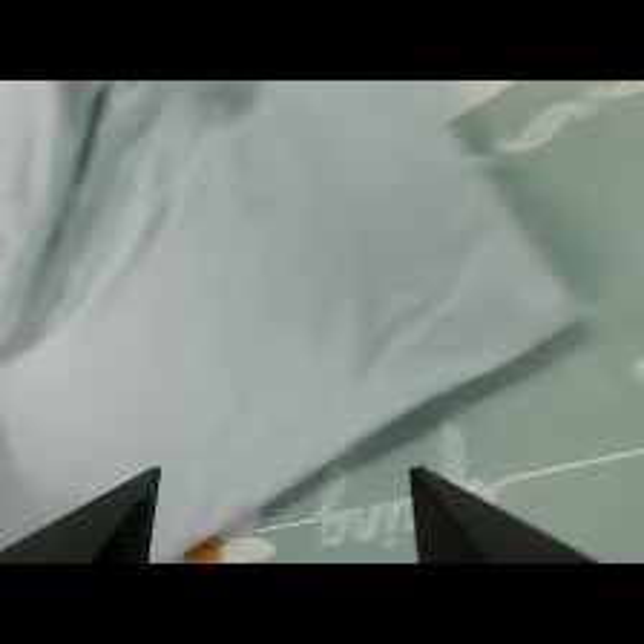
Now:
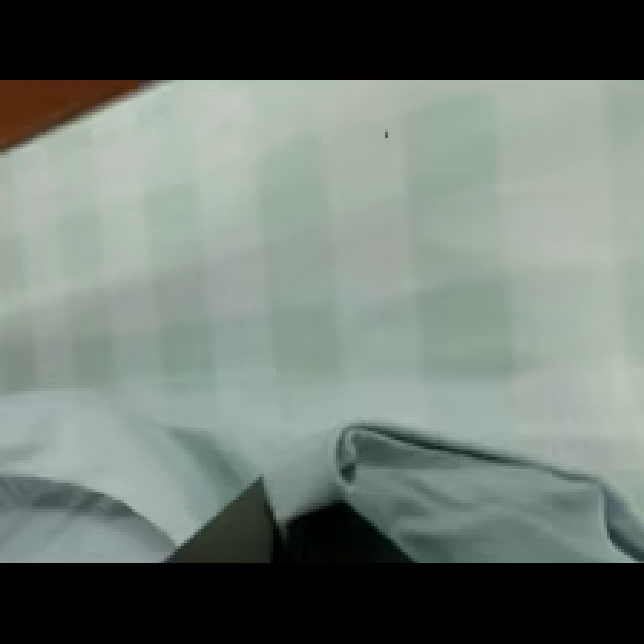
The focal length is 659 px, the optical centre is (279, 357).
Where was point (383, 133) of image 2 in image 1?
out of view
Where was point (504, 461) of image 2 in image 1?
out of view
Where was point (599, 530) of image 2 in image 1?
out of view
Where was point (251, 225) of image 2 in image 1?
out of view
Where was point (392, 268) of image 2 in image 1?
out of view
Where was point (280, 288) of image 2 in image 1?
out of view
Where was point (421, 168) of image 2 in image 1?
out of view
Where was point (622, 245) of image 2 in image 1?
out of view
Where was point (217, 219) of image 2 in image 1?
out of view
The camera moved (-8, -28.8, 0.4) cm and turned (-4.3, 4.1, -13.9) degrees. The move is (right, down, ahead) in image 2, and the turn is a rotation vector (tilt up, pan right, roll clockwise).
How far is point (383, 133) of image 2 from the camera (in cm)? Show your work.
In image 1: out of view, so can't triangulate
Depth by eye ~ 29.5 cm
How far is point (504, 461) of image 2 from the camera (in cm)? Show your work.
In image 1: out of view, so can't triangulate
Depth by eye ~ 27.8 cm
